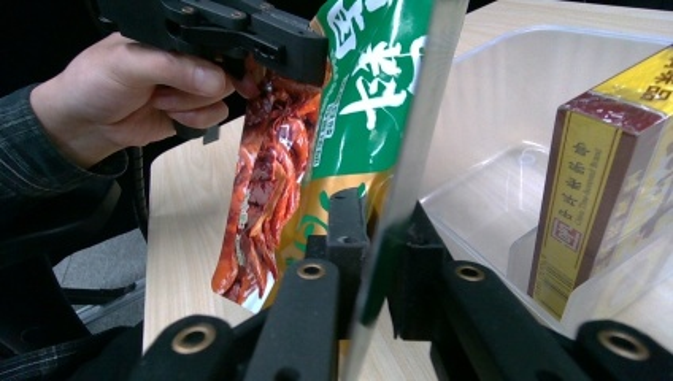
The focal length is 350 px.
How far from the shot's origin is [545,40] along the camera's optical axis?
0.229 metres

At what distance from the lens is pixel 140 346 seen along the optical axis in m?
0.323

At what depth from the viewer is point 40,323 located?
370 millimetres

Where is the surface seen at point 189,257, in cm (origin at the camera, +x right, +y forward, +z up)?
(-12.5, 29.5, -5.8)

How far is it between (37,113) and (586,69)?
36.1 centimetres

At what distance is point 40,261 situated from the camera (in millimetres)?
356

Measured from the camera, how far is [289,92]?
0.191m

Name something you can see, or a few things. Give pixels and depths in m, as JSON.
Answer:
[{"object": "yellow box", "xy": [608, 177], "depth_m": 0.101}]

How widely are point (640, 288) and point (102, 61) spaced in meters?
0.310

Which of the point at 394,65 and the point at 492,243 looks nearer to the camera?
the point at 394,65

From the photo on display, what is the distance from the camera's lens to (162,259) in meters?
0.303

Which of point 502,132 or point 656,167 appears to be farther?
point 502,132

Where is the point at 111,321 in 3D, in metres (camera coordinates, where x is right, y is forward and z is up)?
(-0.714, 1.090, -0.418)

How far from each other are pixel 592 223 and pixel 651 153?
0.028m

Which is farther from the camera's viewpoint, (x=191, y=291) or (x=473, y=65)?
(x=191, y=291)

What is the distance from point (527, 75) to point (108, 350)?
445 millimetres

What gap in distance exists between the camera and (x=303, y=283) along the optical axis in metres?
0.068

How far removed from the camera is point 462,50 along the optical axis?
1.488 ft
